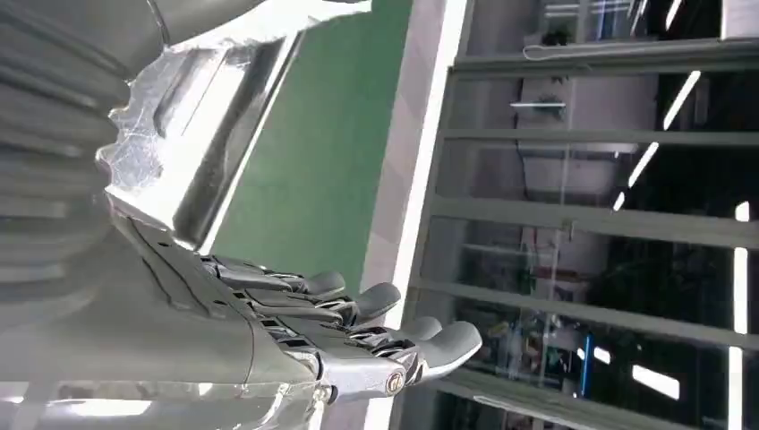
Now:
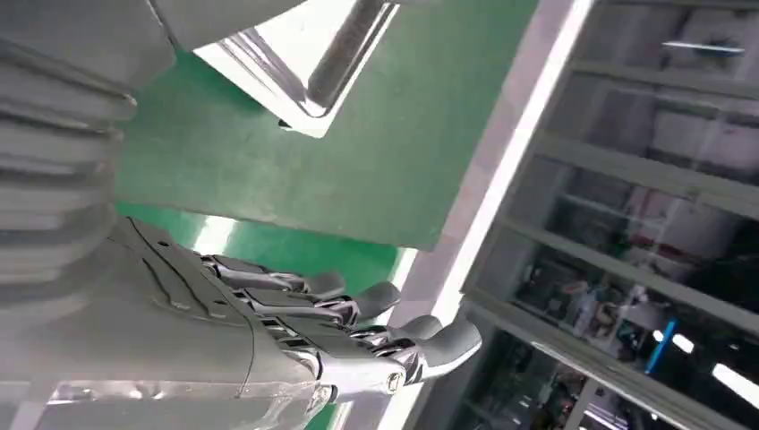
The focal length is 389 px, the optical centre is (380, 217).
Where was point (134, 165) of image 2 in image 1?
out of view
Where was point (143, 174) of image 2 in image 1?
out of view
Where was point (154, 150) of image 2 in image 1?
out of view
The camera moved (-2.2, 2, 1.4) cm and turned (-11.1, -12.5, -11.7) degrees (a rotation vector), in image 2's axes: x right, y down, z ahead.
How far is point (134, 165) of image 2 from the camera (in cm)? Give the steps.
Match in image 1: out of view, so can't triangulate
Estimated depth ≈ 28.1 cm
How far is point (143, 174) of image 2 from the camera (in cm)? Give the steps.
Match in image 1: out of view, so can't triangulate
Estimated depth ≈ 28.9 cm
